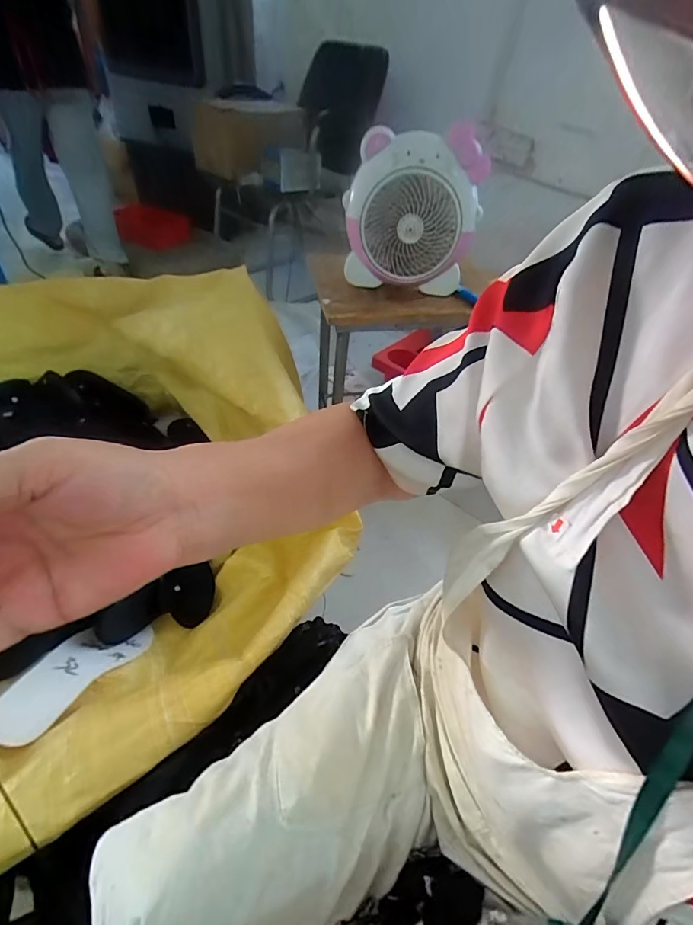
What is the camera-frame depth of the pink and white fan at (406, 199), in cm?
85.7
